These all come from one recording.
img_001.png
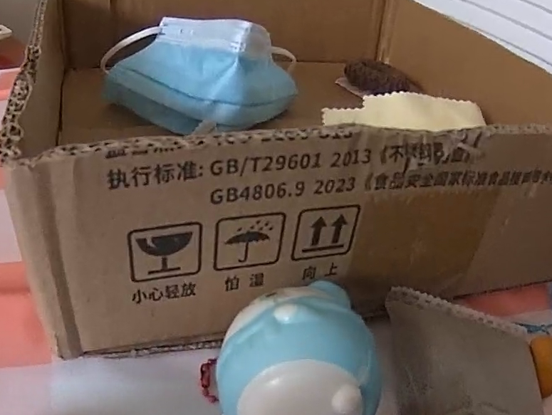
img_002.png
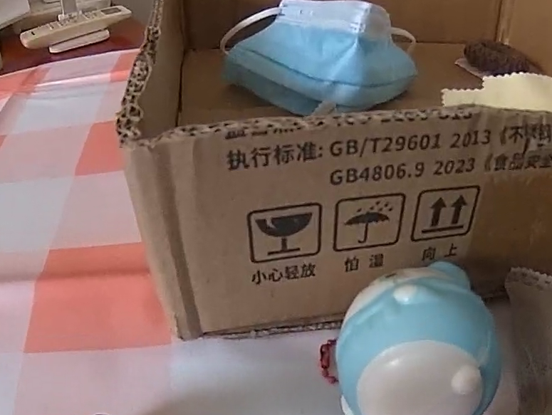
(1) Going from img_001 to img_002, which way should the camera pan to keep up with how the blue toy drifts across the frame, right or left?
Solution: Right
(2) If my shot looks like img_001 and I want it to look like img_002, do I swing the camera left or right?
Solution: Left
